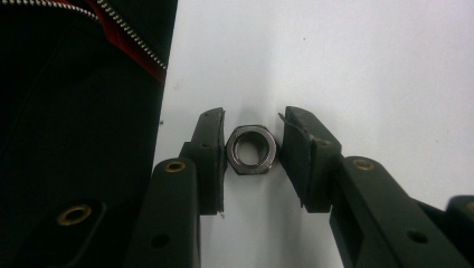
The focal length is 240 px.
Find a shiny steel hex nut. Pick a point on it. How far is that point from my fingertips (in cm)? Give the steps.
Where the fingertips would meet: at (255, 148), depth ~ 11.2 cm
Shiny steel hex nut: at (254, 134), depth ~ 9.5 cm
Ahead = object depth - fingertip depth = 9.5 - 11.2 = -1.7 cm
Right of the fingertips ~ -0.2 cm
Down from the fingertips ~ -0.6 cm
Straight-line distance = sqrt(ahead**2 + right**2 + down**2) = sqrt((-1.7)**2 + (-0.2)**2 + (-0.6)**2) = 1.8 cm
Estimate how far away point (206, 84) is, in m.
0.120
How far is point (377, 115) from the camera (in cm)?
10.6
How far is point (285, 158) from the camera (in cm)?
9.9
